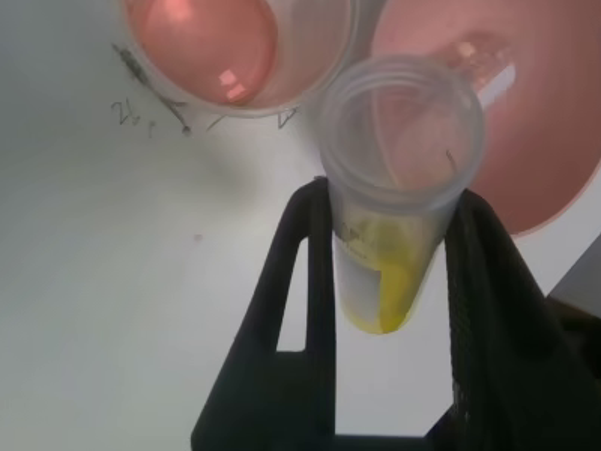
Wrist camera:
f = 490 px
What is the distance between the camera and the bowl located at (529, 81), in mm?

It's roughly 277 mm from the lens.

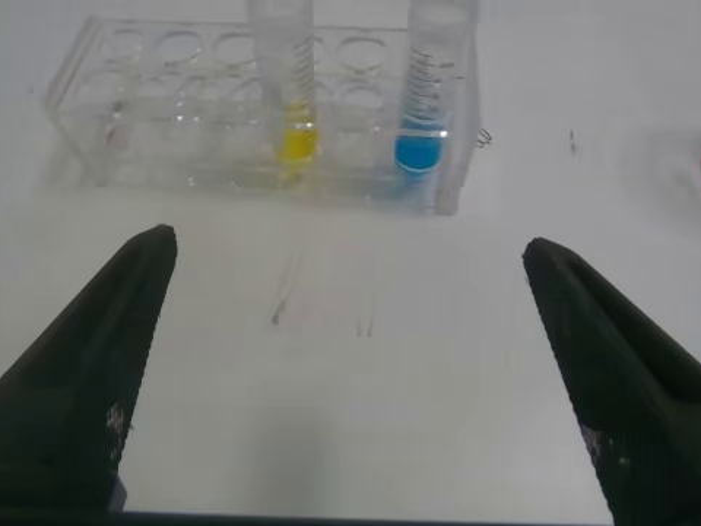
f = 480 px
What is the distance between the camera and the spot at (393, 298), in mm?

It's roughly 279 mm from the lens.

